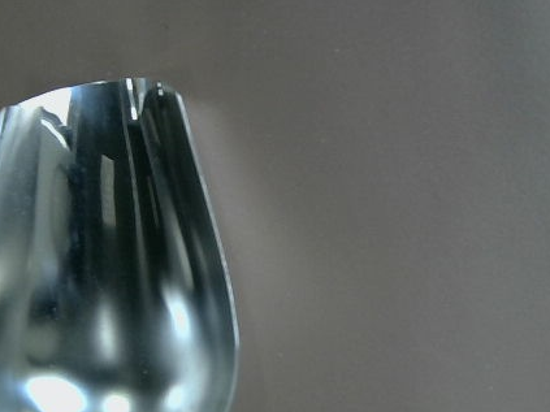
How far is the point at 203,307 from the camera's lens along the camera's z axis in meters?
0.225

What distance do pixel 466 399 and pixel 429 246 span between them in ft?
0.187

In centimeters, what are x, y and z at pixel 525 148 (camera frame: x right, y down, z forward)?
(9.0, -2.1, 21.6)

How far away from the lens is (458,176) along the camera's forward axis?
220mm

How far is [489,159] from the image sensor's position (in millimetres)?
218

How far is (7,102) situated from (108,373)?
0.117m

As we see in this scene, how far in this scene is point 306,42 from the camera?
0.225 metres

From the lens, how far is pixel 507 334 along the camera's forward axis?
0.725 ft

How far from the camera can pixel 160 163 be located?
0.225 meters

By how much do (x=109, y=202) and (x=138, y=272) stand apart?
2.8 centimetres

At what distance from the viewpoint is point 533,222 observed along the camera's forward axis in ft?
0.713

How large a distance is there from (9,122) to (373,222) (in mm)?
144

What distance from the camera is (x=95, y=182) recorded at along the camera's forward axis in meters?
0.223

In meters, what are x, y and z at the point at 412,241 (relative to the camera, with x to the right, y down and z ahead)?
(0.051, 0.013, 0.224)

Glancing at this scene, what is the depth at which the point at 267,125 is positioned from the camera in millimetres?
229

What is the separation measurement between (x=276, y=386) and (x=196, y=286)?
50 mm

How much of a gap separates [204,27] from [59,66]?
62 millimetres

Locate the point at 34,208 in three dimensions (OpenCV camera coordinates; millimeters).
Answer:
(-90, 1, 223)
